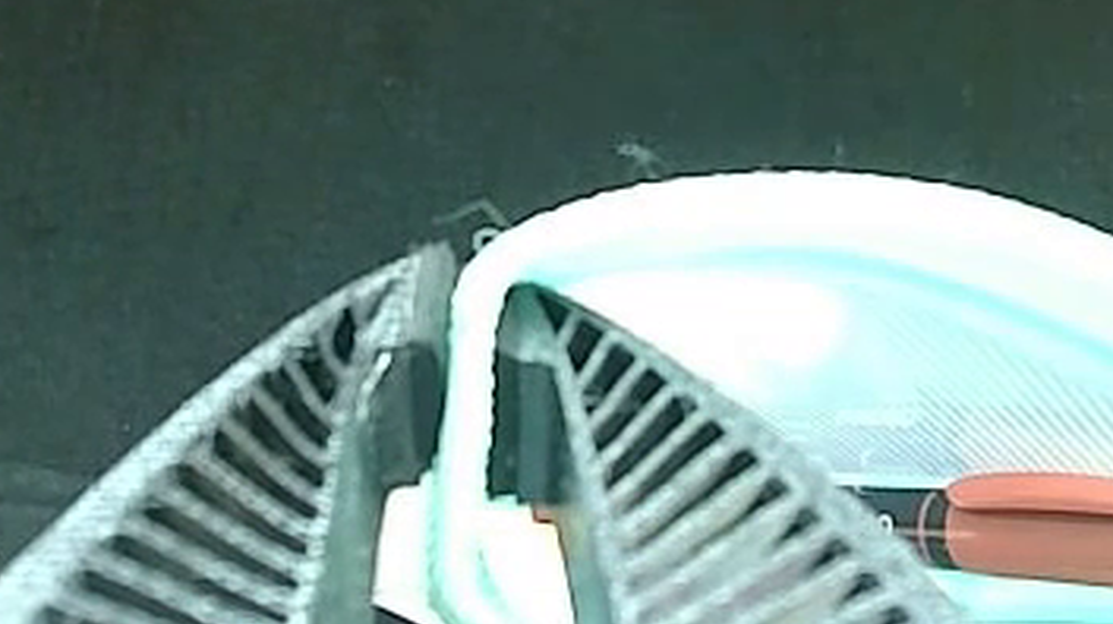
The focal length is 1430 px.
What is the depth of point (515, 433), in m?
0.123
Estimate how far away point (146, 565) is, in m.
0.093
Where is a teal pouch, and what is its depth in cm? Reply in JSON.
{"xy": [1073, 341], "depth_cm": 15.8}
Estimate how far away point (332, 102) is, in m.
0.293
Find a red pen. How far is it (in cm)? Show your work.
Position in the image: (1089, 540)
Endpoints: (1058, 582), (1069, 473)
Apparent size = √((1069 − 1058)² + (582 − 473)²) = 110 px
True size ≈ 1.2 cm
Distance = focal length × true size ÷ apparent size = 1430 × 1.2 ÷ 110 = 15.6 cm
